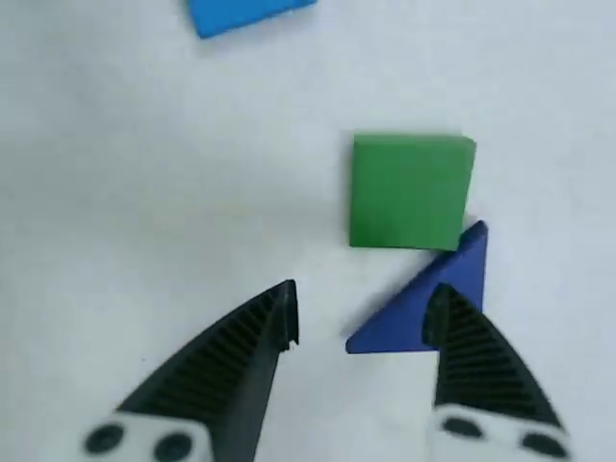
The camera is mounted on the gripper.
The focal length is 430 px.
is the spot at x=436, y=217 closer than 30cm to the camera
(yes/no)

yes

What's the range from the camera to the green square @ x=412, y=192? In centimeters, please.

13.3

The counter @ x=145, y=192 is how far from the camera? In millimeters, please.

147

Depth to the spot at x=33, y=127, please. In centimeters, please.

14.1

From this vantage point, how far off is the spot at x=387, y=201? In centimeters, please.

13.5

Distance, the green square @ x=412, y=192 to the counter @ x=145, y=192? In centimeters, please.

8.9

